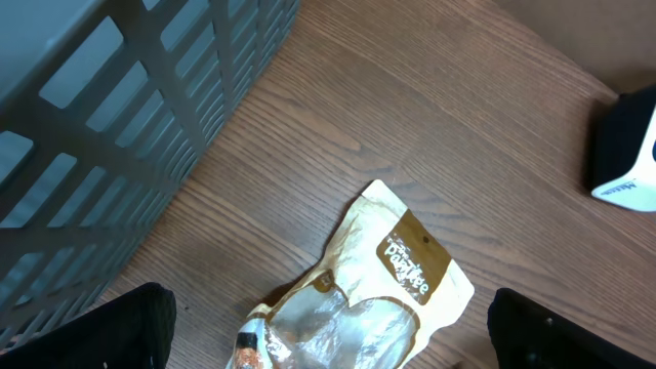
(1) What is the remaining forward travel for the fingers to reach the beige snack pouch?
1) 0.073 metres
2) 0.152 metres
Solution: 2)
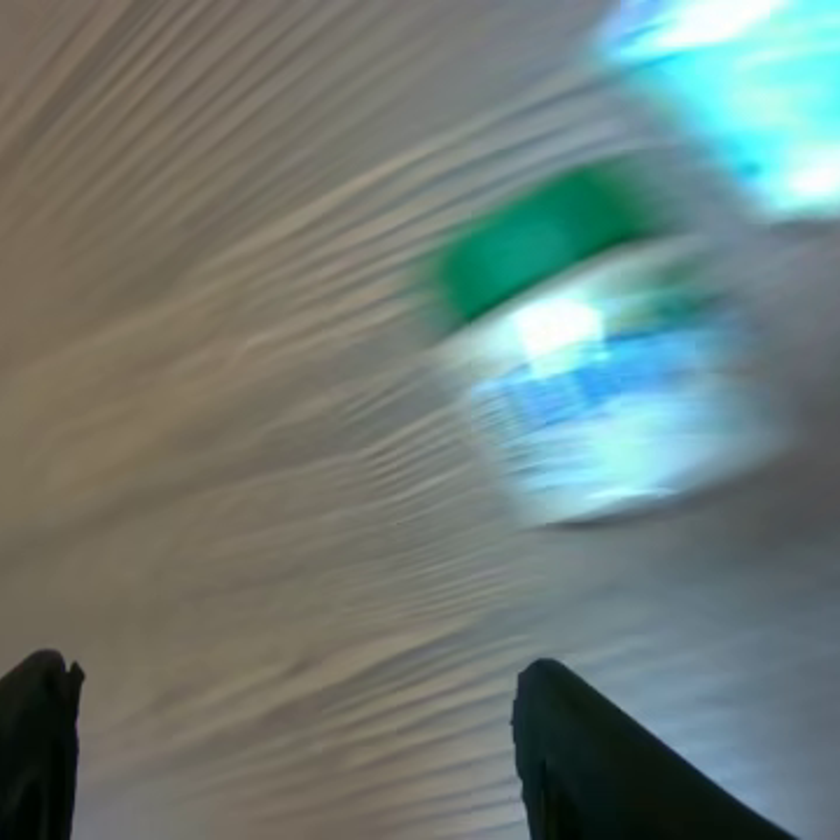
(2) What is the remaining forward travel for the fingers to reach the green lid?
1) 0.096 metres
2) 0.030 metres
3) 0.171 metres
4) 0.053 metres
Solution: 3)
